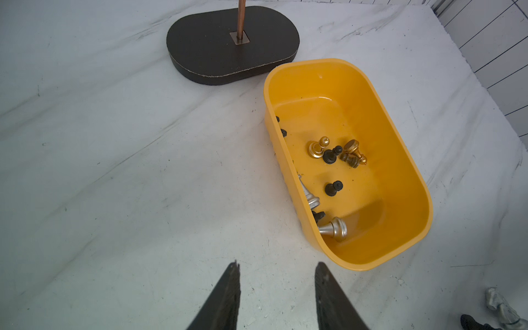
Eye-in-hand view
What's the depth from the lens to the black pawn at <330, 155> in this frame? Roughly 269 millimeters from the viewpoint.
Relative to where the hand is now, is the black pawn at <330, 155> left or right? Right, I think.
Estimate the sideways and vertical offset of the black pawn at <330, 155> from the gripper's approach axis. Move 87 millimeters to the right and 22 millimeters down.
